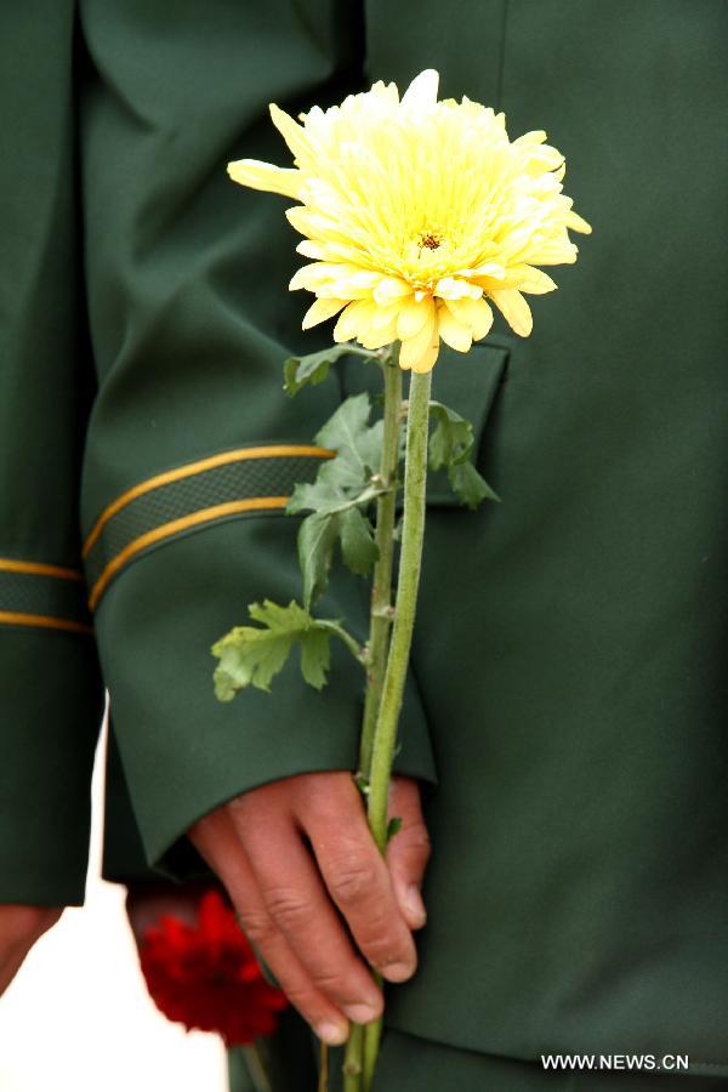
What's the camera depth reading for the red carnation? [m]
about 1.040 meters
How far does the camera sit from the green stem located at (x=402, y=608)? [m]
about 0.841 meters
